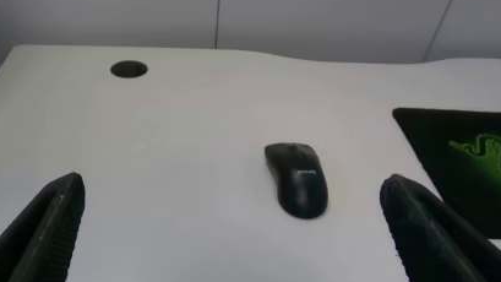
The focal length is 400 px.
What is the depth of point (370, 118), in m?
0.57
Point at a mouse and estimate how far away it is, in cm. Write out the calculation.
Location: (292, 158)
Endpoints: (276, 186), (322, 172)
Span in the image = sqrt((322 - 276)**2 + (186 - 172)**2) = 48 px
Physical span ~ 5.0 cm
Depth = focal length * physical span / span in the image = 400 * 5.0 / 48 = 41.7 cm
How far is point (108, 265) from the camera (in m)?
0.36
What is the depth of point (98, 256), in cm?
36.8
